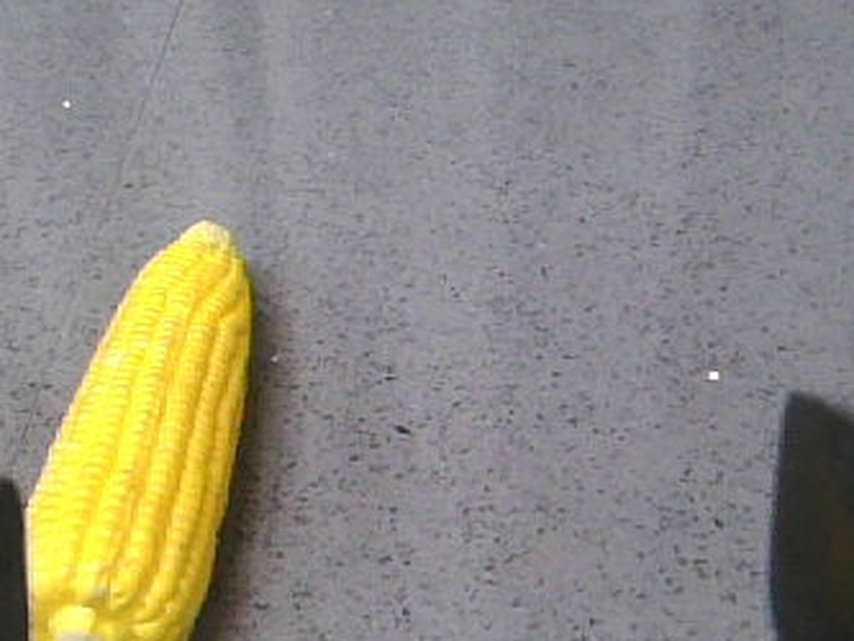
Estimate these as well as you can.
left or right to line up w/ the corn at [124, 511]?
Relative to the end effector, the corn at [124, 511] falls on the left.
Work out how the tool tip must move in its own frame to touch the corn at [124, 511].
The TCP reaches the corn at [124, 511] after a tool-frame translation of 7.0 cm left, 11.8 cm down and 17.5 cm forward.
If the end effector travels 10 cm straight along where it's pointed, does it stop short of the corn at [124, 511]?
Yes
